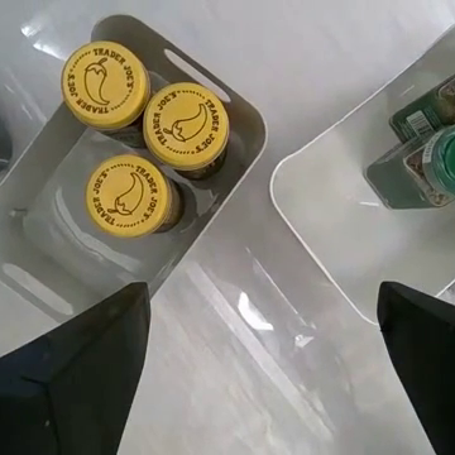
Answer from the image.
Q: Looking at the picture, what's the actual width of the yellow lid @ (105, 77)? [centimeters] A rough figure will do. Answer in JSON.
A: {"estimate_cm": 5}
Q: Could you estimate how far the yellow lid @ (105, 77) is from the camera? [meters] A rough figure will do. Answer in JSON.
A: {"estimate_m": 0.24}
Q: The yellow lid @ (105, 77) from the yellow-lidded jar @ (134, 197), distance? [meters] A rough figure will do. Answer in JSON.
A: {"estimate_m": 0.07}
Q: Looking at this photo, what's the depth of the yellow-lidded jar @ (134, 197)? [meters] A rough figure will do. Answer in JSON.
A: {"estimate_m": 0.24}
